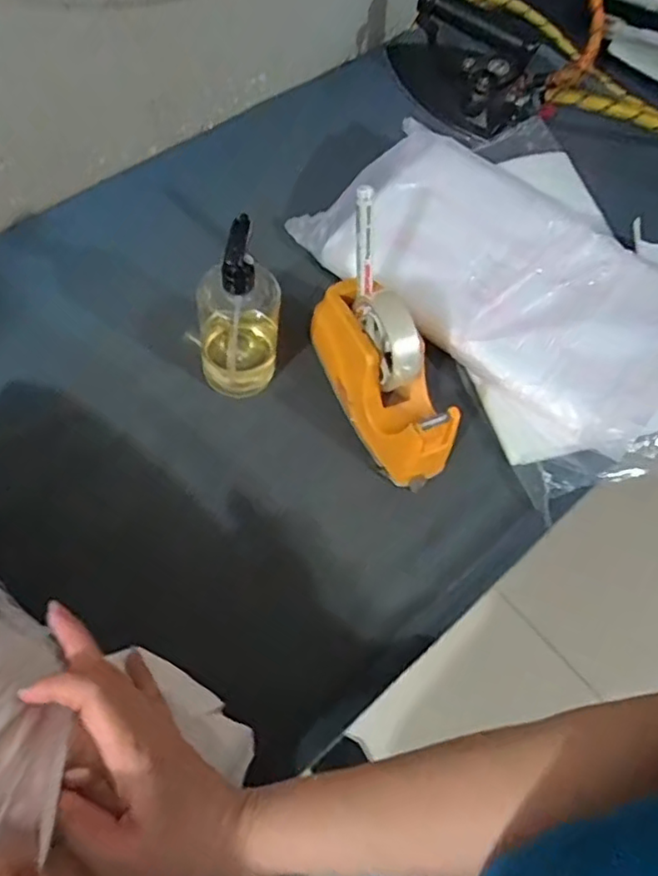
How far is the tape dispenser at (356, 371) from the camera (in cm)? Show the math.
Opposite edges: (318, 303), (443, 470)
True size ≈ 19.2 cm
Size in pixels = √((443 - 318)² + (470 - 303)²) = 209 px
Focal length ≈ 620 px
Depth = focal length × true size / size in pixels = 620 × 19.2 / 209 = 57.0 cm
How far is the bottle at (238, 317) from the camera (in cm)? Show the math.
Opposite edges: (238, 215), (238, 398)
True size ≈ 16.0 cm
Size in pixels = 398 - 215 = 183 px
Depth = focal length × true size / size in pixels = 620 × 16.0 / 183 = 54.2 cm
